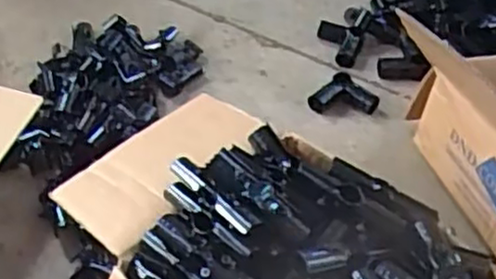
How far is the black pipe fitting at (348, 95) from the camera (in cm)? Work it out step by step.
Edges: (307, 99), (380, 100)
True span ≈ 11.7 cm
Span in pixels = sqrt((380 - 307)^2 + (100 - 99)^2) = 73 px
Focal length ≈ 700 px
Distance = focal length * true span / span in pixels = 700 * 11.7 / 73 = 112.2 cm
